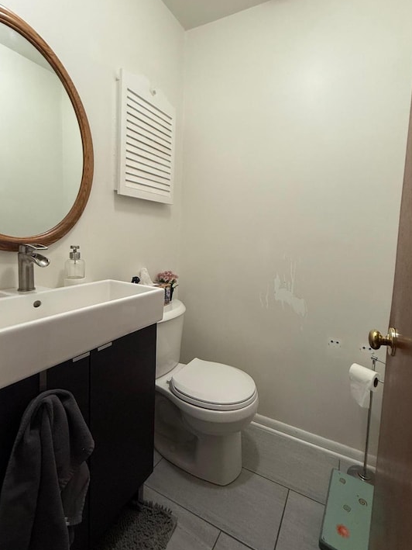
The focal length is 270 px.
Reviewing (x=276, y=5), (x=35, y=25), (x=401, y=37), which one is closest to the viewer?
(x=35, y=25)

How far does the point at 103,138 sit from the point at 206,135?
693mm

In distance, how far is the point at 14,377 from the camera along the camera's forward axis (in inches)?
26.1

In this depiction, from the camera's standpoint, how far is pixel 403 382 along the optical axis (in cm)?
57

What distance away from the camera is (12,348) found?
2.12ft

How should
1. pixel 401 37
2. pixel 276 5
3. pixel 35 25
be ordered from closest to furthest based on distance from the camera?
pixel 35 25, pixel 401 37, pixel 276 5

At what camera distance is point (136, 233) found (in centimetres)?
148

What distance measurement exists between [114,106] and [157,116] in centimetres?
26

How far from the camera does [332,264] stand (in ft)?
4.60

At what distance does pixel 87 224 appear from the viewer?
1220 millimetres

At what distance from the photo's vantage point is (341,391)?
146cm

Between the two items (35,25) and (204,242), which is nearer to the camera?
(35,25)

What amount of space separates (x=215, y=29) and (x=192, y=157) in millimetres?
766

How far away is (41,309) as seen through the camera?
0.98 meters

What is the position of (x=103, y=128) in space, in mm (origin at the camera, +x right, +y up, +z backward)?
(-479, 694, -1224)

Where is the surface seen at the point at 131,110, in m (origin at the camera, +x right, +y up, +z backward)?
(-0.37, 0.82, -1.29)

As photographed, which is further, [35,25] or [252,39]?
[252,39]

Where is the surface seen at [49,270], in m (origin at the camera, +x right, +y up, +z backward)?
(-0.62, 0.02, -1.09)

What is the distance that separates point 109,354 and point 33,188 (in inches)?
27.2

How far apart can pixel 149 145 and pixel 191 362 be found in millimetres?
1221

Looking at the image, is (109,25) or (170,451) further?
(170,451)

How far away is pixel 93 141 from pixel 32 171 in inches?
12.4

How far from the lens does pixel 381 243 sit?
50.0 inches
